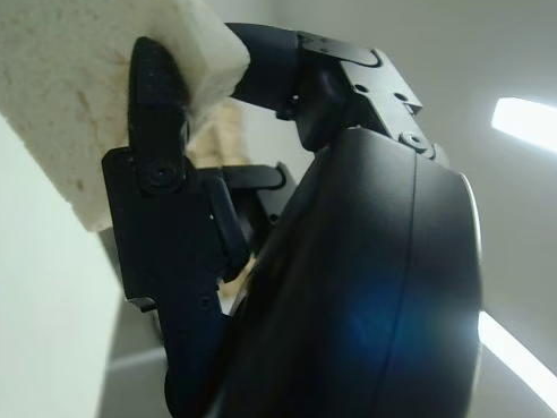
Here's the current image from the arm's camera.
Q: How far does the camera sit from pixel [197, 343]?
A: 6.9 cm.
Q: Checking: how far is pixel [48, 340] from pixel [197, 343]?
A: 48.2 cm.
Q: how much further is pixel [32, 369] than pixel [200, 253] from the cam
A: 29.8 cm.
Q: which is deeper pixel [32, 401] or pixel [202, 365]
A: Pixel [32, 401].
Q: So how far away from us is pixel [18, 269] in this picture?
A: 38.1 cm.
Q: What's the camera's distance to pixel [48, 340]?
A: 42.4 cm.
